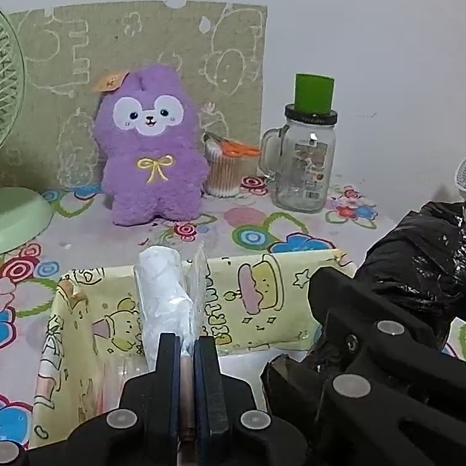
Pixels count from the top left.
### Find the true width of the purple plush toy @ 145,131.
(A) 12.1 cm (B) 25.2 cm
(A) 12.1 cm

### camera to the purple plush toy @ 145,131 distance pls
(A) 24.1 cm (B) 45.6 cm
(B) 45.6 cm

